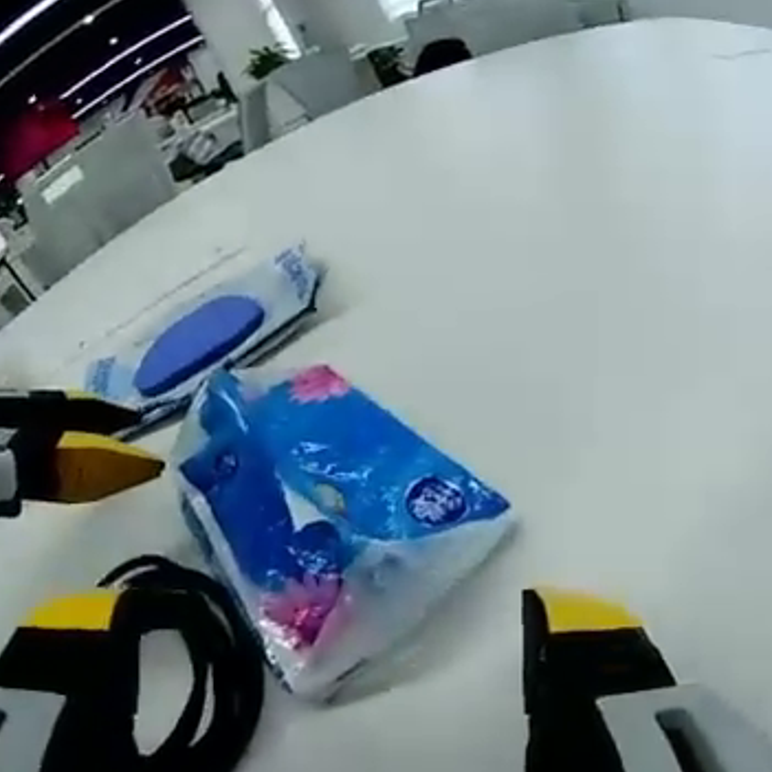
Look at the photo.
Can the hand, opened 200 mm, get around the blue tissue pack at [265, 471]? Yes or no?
yes
